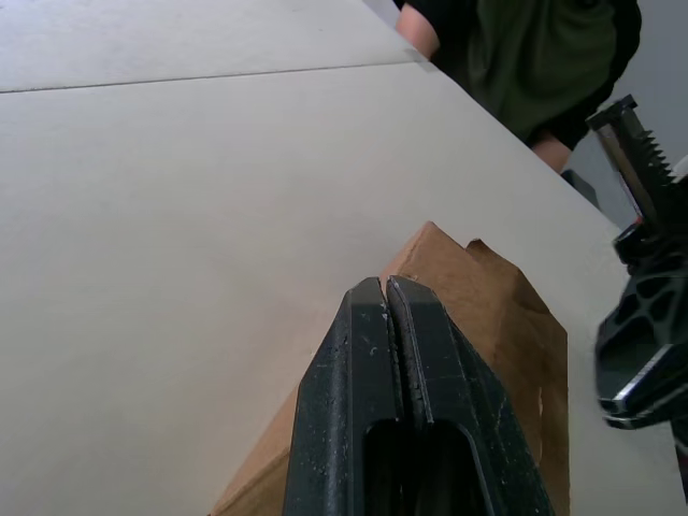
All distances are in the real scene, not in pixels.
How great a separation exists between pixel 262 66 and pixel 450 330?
25.1 cm

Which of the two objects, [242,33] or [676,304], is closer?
[676,304]

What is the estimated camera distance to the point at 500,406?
60mm

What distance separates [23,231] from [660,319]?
176 millimetres

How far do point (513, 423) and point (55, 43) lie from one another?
23.4 centimetres

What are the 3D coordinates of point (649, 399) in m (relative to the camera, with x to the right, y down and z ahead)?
(0.066, 0.031, 0.091)

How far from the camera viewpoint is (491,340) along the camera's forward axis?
0.12 metres

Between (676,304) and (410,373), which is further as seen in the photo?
(676,304)

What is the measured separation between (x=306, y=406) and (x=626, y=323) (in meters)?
0.09

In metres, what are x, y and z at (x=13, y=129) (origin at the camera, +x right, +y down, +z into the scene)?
(-0.118, -0.045, 0.149)

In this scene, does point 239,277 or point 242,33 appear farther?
point 242,33

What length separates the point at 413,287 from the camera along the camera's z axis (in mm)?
82

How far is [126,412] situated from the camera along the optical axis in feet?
0.35

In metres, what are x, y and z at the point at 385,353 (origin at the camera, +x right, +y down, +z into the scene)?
(0.006, 0.015, 0.066)

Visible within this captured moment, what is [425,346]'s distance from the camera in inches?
2.58

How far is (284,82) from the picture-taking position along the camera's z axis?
0.885 feet

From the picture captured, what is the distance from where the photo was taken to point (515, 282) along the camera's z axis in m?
0.14

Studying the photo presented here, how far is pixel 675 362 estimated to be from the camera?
0.296 ft

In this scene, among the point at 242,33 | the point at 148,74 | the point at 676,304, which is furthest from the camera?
the point at 242,33

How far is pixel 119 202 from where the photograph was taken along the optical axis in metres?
0.15

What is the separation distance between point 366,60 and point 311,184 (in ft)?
0.69

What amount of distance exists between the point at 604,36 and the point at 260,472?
96.6cm

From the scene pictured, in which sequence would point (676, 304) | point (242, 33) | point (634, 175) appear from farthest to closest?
point (242, 33) → point (634, 175) → point (676, 304)
